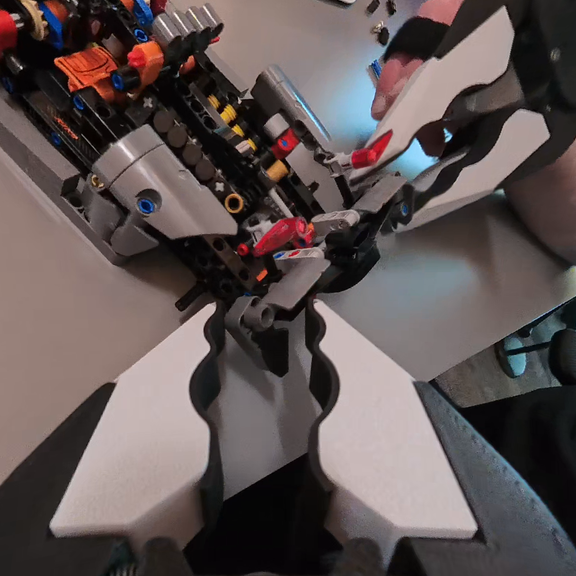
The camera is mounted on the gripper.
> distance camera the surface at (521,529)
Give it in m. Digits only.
0.059
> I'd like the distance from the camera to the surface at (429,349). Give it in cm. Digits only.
27.0
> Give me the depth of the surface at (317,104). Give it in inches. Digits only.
11.4
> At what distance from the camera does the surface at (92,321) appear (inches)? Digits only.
5.7
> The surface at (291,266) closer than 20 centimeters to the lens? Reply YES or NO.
YES
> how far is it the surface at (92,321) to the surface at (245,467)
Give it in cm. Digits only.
9.0
